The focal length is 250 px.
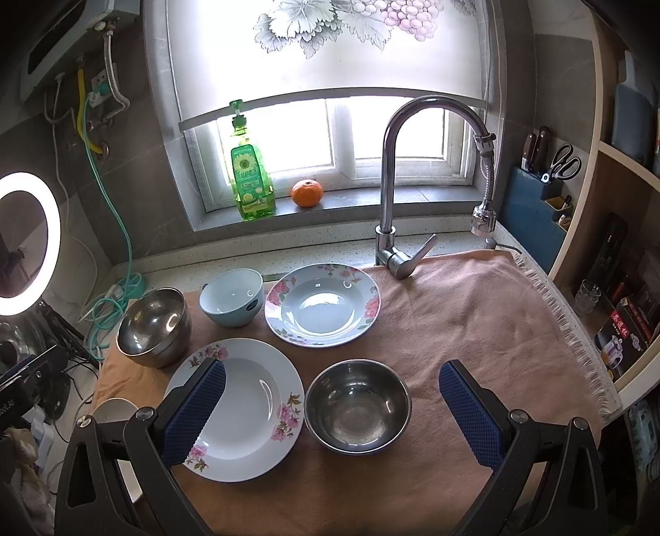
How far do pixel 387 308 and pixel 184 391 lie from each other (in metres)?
0.352

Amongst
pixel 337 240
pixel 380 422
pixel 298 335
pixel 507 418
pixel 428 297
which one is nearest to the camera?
pixel 507 418

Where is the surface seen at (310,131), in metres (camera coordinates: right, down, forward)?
(-0.053, -0.401, 0.569)

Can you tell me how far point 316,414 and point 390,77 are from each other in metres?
0.650

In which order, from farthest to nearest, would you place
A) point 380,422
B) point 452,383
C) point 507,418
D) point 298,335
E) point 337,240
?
point 337,240 → point 298,335 → point 380,422 → point 452,383 → point 507,418

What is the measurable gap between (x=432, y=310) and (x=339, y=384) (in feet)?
0.653

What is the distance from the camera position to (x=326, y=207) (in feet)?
1.900

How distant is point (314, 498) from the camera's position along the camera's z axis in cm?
20.6

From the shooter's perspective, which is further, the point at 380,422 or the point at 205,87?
the point at 205,87

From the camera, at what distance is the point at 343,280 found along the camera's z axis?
0.435 metres

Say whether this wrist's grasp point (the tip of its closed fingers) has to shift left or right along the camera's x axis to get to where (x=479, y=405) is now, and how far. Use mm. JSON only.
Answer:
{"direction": "right", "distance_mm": 53}

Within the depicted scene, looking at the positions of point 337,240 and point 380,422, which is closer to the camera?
point 380,422

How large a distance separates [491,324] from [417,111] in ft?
1.139

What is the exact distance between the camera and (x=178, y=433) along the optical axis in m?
0.066

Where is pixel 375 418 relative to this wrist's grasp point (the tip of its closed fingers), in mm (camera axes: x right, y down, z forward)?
(50, 116, 133)

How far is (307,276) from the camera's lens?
17.48 inches

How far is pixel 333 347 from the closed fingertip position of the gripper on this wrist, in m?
0.230

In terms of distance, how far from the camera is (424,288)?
0.420m

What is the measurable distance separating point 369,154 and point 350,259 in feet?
1.066

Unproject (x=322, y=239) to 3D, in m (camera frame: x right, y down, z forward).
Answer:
(-0.021, -0.114, 0.607)

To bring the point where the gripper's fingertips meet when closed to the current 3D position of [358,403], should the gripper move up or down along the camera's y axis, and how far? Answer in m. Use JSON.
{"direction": "down", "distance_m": 0.101}

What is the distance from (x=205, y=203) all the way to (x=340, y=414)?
641 mm

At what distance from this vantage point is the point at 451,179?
2.113 feet

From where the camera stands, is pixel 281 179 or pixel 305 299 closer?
pixel 305 299

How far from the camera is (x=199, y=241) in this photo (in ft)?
1.926

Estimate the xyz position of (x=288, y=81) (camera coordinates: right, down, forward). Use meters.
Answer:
(-0.093, -0.443, 0.414)

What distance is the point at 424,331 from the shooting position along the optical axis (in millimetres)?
361
